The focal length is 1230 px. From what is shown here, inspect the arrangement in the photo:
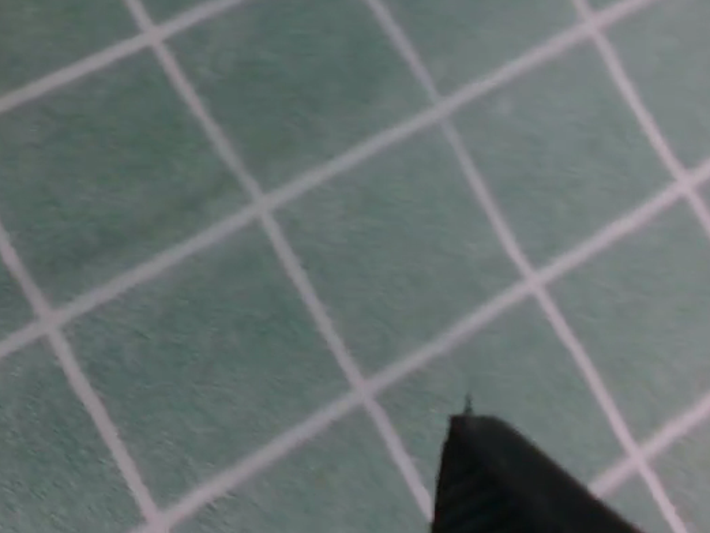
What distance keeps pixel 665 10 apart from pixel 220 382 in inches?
5.69

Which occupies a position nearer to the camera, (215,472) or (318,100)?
(215,472)

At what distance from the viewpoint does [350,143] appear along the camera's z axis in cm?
25.3

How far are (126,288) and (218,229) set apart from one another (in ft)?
0.07

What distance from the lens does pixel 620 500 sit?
0.858 feet

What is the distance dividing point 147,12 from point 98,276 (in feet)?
0.18

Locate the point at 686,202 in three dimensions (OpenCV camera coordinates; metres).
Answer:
(0.072, -0.015, 0.288)

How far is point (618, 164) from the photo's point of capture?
0.28 metres

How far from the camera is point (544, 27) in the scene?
28.2cm

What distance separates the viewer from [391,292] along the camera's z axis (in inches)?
9.80

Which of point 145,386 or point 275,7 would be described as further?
point 275,7

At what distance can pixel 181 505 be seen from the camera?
0.718 ft

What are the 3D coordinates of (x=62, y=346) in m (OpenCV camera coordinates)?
(-0.052, 0.015, 0.215)

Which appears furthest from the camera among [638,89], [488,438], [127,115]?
[638,89]

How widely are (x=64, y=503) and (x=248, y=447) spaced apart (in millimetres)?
36

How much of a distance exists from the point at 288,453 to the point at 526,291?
2.55 inches

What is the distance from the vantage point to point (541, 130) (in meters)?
0.28

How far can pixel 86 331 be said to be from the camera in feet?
0.71

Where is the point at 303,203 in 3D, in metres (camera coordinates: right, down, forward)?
(-0.010, -0.012, 0.244)

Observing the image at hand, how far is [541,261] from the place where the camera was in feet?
0.88

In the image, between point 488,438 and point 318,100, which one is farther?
point 318,100

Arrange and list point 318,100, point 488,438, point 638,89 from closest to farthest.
point 488,438
point 318,100
point 638,89
